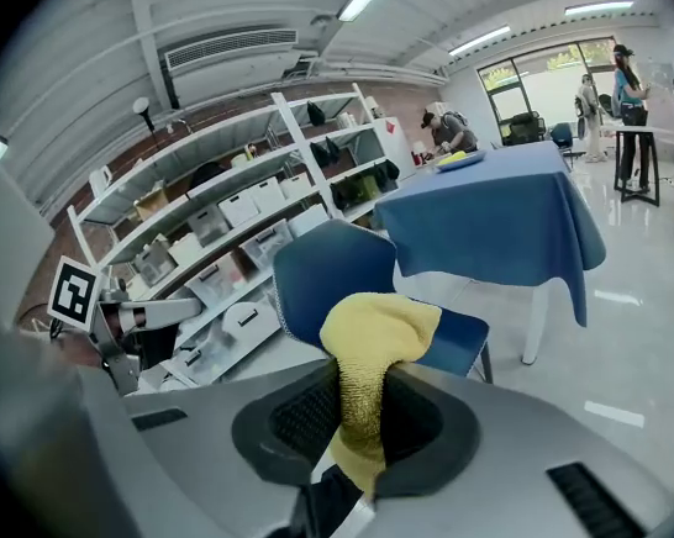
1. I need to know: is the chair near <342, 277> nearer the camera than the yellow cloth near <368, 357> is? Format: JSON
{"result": false}
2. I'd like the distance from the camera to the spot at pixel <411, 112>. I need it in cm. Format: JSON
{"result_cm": 280.9}
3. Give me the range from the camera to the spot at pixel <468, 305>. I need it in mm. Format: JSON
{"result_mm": 942}
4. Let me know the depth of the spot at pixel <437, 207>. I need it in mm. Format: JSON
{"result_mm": 482}
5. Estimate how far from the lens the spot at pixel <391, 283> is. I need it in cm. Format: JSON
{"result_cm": 70.2}
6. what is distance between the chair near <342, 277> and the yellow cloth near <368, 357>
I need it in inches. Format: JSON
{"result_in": 20.9}
